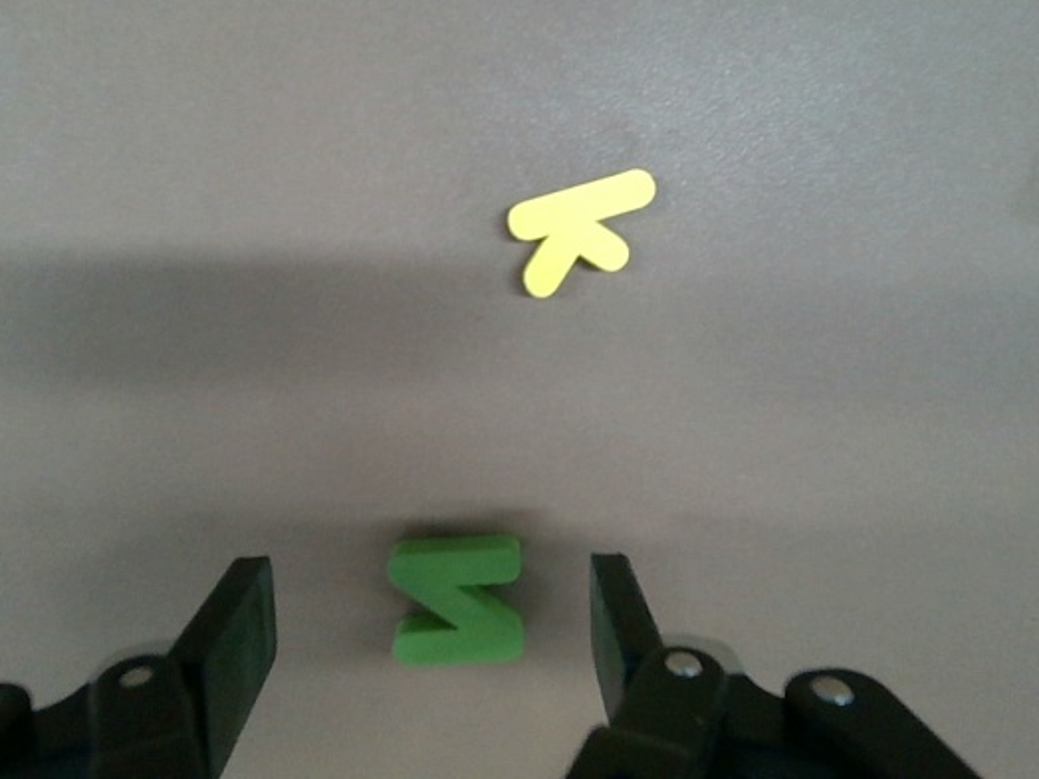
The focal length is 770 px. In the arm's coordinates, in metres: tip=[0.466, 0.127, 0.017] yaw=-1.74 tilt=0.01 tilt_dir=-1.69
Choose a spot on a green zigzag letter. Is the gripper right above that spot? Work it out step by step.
Green zigzag letter: pixel (461, 595)
Going straight down, the gripper lands at: (434, 552)
Gap right in the image ≈ 0.006 m
Gap up in the image ≈ -0.011 m
Image right, in the arm's axes = (cos(yaw), sin(yaw)) = (cos(-1.74), sin(-1.74)) = (-0.168, -0.986)
Image up, in the arm's axes = (-sin(yaw), cos(yaw)) = (0.986, -0.168)
Move = gap right * image right + gap up * image up = 0.006 * (-0.168, -0.986) + (-0.011) * (0.986, -0.168) = (-0.012, -0.004) m
New position = tip + move = (0.466, 0.127) + (-0.012, -0.004) = (0.454, 0.123) m
Length of the move = sqrt((-0.012)^2 + (-0.004)^2) = 0.013 m
Lined up (within 0.02 m)? 0.013 < 0.02, so yes
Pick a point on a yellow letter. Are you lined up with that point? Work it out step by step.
Yellow letter: pixel (583, 230)
Going straight down, the gripper lands at: (434, 552)
Gap right in the image ≈ 0.034 m
Gap up in the image ≈ 0.075 m
Image right, in the arm's axes = (cos(yaw), sin(yaw)) = (cos(-1.74), sin(-1.74)) = (-0.168, -0.986)
Image up, in the arm's axes = (-sin(yaw), cos(yaw)) = (0.986, -0.168)
Move = gap right * image right + gap up * image up = 0.034 * (-0.168, -0.986) + 0.075 * (0.986, -0.168) = (0.068, -0.046) m
New position = tip + move = (0.466, 0.127) + (0.068, -0.046) = (0.534, 0.081) m
Length of the move = sqrt(0.068^2 + (-0.046)^2) = 0.082 m
Lined up (within 0.02 m)? 0.082 >= 0.02, so no
